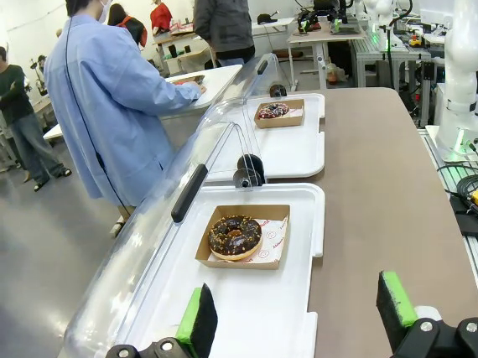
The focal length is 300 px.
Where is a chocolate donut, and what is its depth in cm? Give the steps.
Location: (236, 236)
Edges: (209, 238), (261, 238)
Size in pixels = 261 - 209 = 52 px
Physical size ≈ 8.9 cm
Distance = focal length · physical size / size in pixels = 300 · 8.9 / 52 = 51.3 cm
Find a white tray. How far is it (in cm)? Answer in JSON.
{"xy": [263, 347], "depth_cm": 37.2}
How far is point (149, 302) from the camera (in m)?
0.456
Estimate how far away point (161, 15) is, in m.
3.520
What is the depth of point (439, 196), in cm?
54.1
